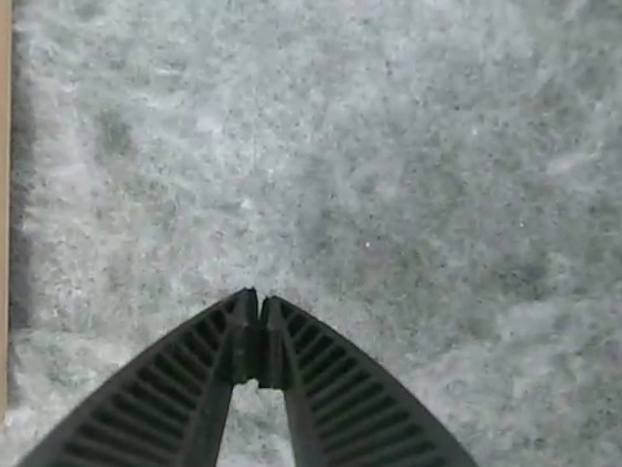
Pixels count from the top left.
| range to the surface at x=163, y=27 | 5.4 inches |
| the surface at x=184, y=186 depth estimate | 5.7 inches |
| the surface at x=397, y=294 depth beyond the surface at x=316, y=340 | 1.5 inches |
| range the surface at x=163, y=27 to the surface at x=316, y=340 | 3.2 inches |
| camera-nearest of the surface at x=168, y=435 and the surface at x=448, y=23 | The surface at x=168, y=435 |
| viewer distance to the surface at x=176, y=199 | 5.7 inches |
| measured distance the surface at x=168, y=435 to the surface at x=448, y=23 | 4.3 inches |
